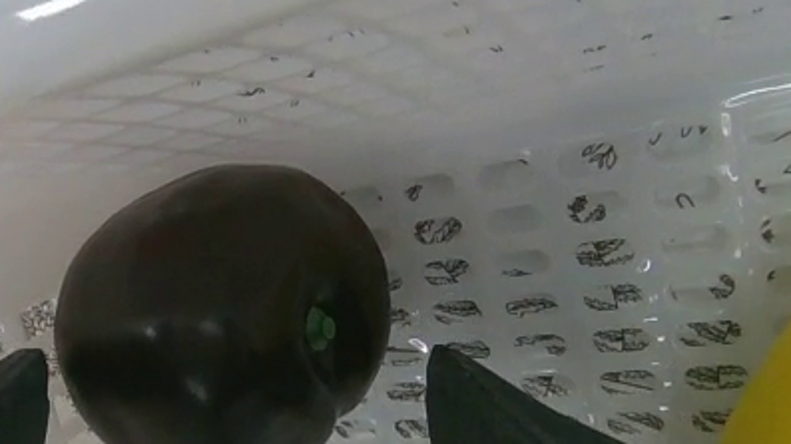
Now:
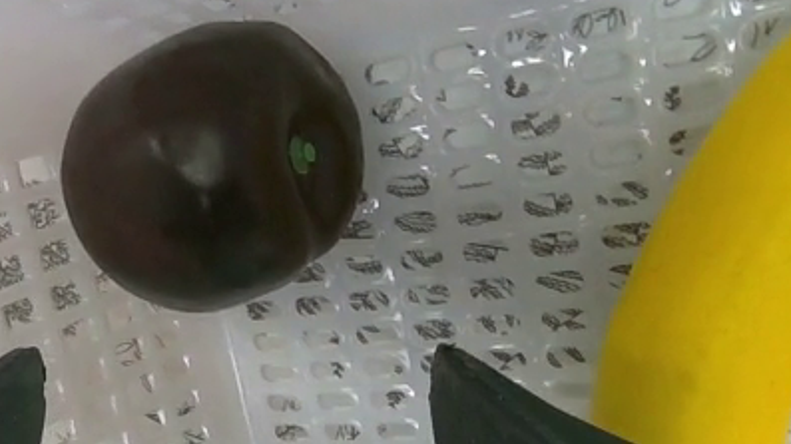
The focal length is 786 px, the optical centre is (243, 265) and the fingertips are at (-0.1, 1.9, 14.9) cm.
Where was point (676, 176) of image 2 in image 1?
[776, 313]
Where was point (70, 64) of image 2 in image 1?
[70, 209]
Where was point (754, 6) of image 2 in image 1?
out of view
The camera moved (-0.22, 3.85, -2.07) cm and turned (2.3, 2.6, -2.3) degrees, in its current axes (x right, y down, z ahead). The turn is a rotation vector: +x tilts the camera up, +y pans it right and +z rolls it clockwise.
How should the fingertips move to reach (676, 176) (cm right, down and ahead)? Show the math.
Match in image 1: (776, 313)
Lens distortion: small
With the camera's turn undone = (776, 313) rotated by (-2.3, -2.6, 2.3) degrees = (724, 363)
Shift in y = 363 - 176 = 187 px
Pixels from centre = 363 - 265 = 98 px
Depth = (focal length · move down - pixels from centre · move ahead) / shift = (786 · 3.85 - 98 · (-2.07)) / 187 = (3026.1 - (-202.86)) / 187 = 3228.96 / 187 = 17.3 cm
Right of the camera = (x - centre x) · depth / focal length = (676 - 243) · 17.3 / 786 = 9.5 cm
Down from the camera = (y - centre y) · depth / focal length = (176 - 265) · 17.3 / 786 = -2.0 cm
Offset = (right, down, depth) - fingertips = (9.5, -2.0, 17.3) - (-0.1, 1.9, 14.9) = (9.6, -3.9, 2.4) cm
If I closed now, would that point be between the fingertips? no
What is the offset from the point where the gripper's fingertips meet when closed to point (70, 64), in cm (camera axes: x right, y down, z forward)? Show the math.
Match in image 1: (70, 209)
Lens distortion: small
With the camera's turn undone = (70, 209) rotated by (-2.3, -2.6, 2.3) degrees = (34, 233)
Shift in y = 233 - 64 = 169 px
Pixels from centre = 233 - 265 = -32 px
Depth = (focal length · move down - pixels from centre · move ahead) / shift = (786 · 3.85 - (-32) · (-2.07)) / 169 = (3026.1 - 66.24) / 169 = 2959.86 / 169 = 17.5 cm
Right of the camera = (x - centre x) · depth / focal length = (70 - 243) · 17.5 / 786 = -3.9 cm
Down from the camera = (y - centre y) · depth / focal length = (64 - 265) · 17.5 / 786 = -4.5 cm
Offset = (right, down, depth) - fingertips = (-3.9, -4.5, 17.5) - (-0.1, 1.9, 14.9) = (-3.8, -6.4, 2.6) cm
If I closed now, would that point be between the fingertips? no
